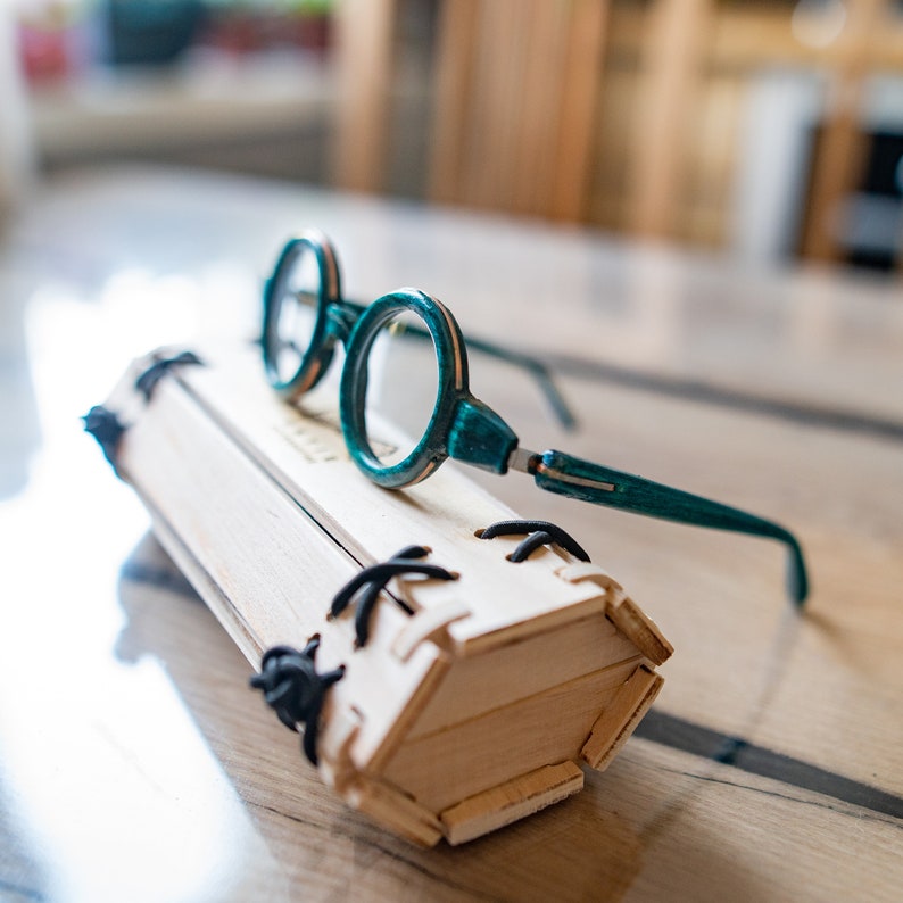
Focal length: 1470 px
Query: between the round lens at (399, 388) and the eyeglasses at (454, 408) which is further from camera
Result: The round lens, I'd say.
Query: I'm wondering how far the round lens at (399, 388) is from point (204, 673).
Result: Roughly 3.9 in.
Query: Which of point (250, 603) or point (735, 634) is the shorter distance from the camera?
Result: Closer: point (250, 603)
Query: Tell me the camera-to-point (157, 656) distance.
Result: I'd estimate 13.9 in.
